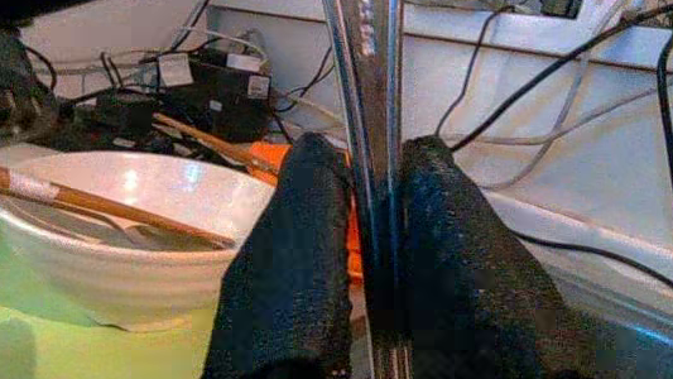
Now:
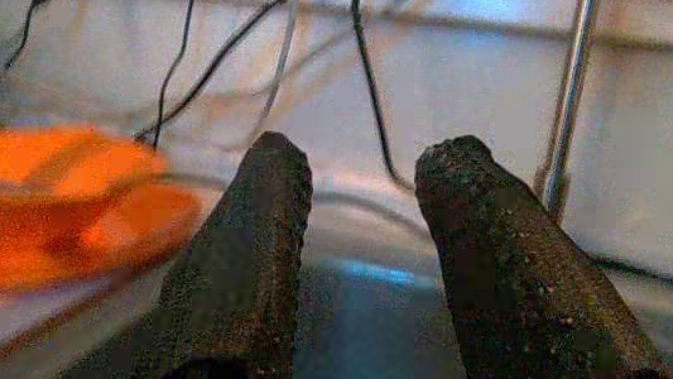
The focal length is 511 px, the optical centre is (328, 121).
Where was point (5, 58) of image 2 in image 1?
[301, 87]
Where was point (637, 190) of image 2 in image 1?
out of view
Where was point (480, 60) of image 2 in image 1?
out of view
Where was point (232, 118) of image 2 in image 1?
[501, 160]
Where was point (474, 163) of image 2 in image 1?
on the gripper
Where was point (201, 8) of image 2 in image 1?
[482, 57]
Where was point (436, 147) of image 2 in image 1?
on the gripper
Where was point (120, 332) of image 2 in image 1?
hidden
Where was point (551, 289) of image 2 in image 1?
on the gripper
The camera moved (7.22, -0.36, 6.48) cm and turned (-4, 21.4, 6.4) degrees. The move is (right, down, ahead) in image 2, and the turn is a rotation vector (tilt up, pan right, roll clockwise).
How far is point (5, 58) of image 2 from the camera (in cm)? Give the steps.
In image 1: (301, 87)
Lens distortion: small
Without the rotation = (301, 87) rotated by (4, -21.4, -6.4) degrees = (89, 61)
Parallax in x = 89 − 5 = 84 px
Pixels from centre = 89 − 328 = -239 px
Depth = (focal length × move right − pixels from centre × move ahead) / parallax = (511 × 7.22 − (-239) × 6.48) / 84 = (3689.42 − (-1548.72)) / 84 = 5238.14 / 84 = 62.4 cm
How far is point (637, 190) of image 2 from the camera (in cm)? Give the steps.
In image 1: out of view, so can't triangulate
Estimated depth ≈ 41.6 cm
